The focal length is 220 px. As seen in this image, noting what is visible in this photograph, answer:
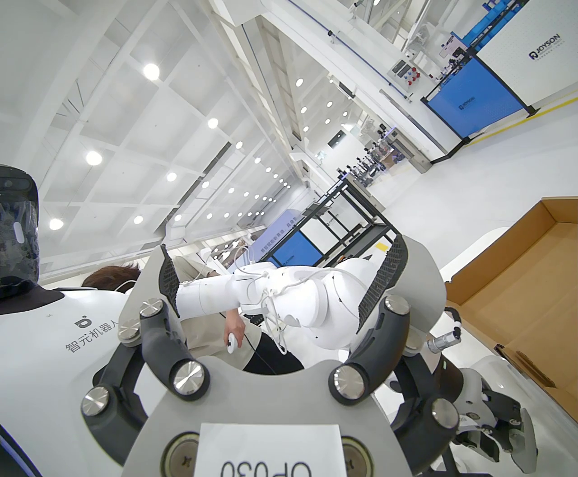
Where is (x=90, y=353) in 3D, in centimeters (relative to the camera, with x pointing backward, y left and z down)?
(-29.0, 25.3, 14.6)

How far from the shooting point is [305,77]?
4.420 metres

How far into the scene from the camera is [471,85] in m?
2.647

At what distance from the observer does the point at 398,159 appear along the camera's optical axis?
4538 mm

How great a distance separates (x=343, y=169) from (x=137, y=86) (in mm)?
4279

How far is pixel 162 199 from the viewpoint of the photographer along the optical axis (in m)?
4.490

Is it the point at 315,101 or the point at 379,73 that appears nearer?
the point at 379,73

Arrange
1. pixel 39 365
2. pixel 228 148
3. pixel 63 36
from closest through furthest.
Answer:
1. pixel 39 365
2. pixel 63 36
3. pixel 228 148

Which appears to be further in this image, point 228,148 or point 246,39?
point 228,148

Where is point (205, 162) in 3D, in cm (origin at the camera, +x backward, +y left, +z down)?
(-460.5, 157.6, -170.1)

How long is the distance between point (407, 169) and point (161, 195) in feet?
16.618

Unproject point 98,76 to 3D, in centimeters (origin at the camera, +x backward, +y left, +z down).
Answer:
(-227.7, 203.0, -191.0)

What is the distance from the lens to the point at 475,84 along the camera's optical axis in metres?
2.587

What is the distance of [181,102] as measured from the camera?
3.284 meters

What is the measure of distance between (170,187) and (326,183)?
355.1 centimetres

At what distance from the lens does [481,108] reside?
2.787m

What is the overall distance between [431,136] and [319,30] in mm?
2403

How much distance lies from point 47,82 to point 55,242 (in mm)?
2696

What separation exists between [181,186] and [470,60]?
511.1 centimetres

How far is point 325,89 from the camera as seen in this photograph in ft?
16.223

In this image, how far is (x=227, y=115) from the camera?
13.672ft

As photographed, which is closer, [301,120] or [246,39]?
[246,39]

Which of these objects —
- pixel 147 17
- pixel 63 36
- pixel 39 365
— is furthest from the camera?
pixel 147 17
